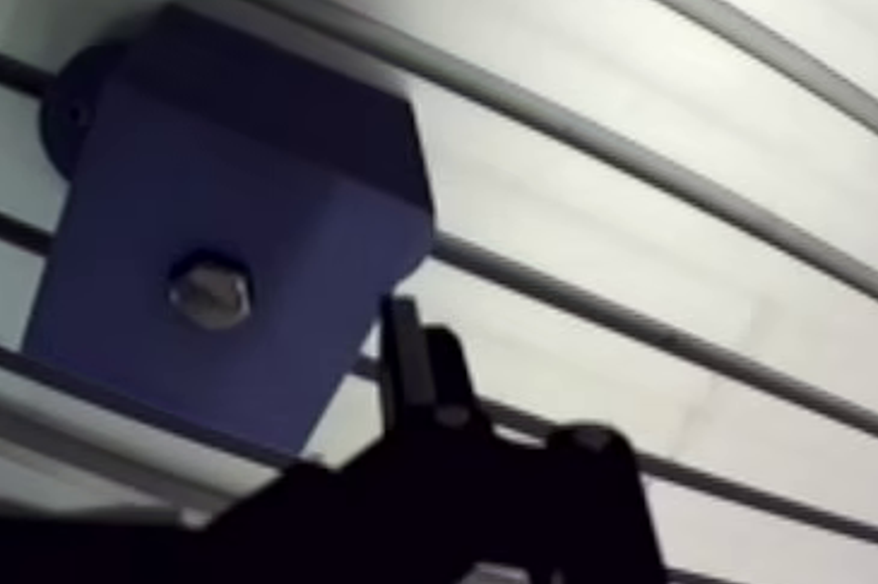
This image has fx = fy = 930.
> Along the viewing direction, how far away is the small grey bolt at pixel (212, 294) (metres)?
0.202 m
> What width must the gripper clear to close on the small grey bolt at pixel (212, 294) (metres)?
0.018 m
